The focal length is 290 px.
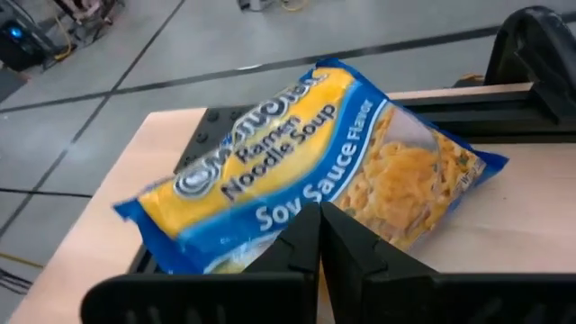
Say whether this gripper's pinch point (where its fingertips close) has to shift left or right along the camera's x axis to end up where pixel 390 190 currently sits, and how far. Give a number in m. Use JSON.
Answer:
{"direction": "right", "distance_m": 0.041}

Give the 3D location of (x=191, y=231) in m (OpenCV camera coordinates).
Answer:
(-0.052, 0.035, 0.152)

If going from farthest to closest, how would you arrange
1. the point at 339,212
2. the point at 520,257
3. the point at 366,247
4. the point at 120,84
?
the point at 120,84 > the point at 520,257 > the point at 339,212 > the point at 366,247

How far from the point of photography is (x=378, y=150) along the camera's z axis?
0.163 meters

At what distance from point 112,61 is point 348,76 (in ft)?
12.105

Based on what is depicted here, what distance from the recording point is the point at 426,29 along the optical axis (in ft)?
6.272

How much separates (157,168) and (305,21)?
2.525 metres

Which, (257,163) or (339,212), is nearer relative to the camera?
(339,212)

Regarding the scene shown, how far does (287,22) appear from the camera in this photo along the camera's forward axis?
8.332 feet

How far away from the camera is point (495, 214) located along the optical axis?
0.540 ft

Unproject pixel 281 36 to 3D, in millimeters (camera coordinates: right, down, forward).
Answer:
(-79, -1068, 2411)

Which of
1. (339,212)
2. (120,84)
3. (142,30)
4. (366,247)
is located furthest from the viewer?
(142,30)

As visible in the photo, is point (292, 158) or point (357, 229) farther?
point (292, 158)

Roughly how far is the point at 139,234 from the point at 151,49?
131.72 inches

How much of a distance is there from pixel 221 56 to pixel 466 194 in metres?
2.581

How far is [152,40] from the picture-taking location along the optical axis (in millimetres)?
3194

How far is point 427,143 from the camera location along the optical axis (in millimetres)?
162

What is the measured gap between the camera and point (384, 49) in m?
1.897

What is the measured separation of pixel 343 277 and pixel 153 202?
5.03 inches

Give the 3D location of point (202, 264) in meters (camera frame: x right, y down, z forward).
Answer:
(-0.044, 0.050, 0.146)

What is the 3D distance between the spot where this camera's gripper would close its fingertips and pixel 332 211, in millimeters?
16

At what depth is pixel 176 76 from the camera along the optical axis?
246.7 centimetres

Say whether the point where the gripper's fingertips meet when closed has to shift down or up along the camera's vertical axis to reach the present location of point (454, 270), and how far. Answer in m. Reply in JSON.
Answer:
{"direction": "down", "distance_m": 0.037}

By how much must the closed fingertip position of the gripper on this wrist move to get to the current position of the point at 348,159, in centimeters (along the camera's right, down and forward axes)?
(2.2, -2.2, 5.2)

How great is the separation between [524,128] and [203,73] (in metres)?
2.450

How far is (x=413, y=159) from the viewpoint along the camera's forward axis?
0.515 ft

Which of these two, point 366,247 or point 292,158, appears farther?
point 292,158
